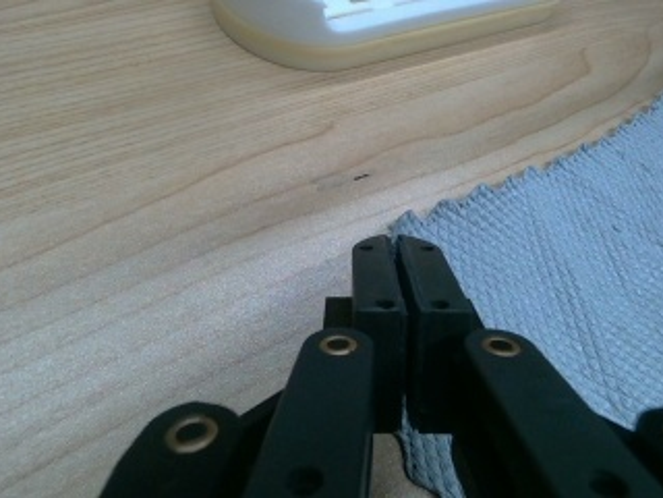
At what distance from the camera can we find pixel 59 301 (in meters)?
0.100

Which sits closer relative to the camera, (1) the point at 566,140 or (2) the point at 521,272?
(2) the point at 521,272

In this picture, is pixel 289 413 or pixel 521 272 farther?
pixel 521 272

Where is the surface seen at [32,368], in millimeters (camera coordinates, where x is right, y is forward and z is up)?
(-61, 93, -24)

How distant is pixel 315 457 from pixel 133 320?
6.6 cm

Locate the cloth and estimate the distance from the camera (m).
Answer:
(635, 270), 0.134 m

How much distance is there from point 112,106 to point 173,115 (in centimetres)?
1.7

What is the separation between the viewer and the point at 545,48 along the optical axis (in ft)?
0.625

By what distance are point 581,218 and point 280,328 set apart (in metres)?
0.102

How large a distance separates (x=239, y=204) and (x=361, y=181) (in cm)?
3.7

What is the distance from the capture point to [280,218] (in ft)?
0.399

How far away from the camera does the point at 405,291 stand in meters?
0.086

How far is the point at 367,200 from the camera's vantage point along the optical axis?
130 millimetres

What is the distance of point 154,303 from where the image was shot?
0.104 meters

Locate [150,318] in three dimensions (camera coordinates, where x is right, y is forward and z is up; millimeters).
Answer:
(-40, 102, -16)

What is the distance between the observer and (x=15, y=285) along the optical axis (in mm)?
101

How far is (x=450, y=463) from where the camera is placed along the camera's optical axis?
85mm

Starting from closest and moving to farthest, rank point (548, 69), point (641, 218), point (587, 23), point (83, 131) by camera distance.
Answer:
point (83, 131), point (641, 218), point (548, 69), point (587, 23)
